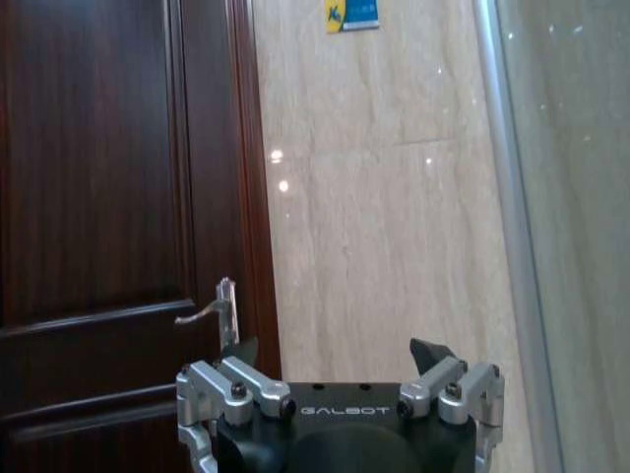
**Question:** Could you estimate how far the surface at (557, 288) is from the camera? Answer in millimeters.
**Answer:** I'd estimate 637 millimeters.

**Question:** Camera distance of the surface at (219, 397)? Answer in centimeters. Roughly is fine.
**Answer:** 13 centimeters, roughly.

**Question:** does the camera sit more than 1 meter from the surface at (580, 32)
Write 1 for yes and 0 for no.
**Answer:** 0

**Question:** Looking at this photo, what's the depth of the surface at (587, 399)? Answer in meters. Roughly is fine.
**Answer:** The surface at (587, 399) sits about 0.62 meters away.

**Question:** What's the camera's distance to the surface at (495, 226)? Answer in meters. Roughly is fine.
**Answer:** I'd say 0.65 meters.

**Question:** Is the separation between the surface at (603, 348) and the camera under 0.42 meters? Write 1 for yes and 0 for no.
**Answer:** 0

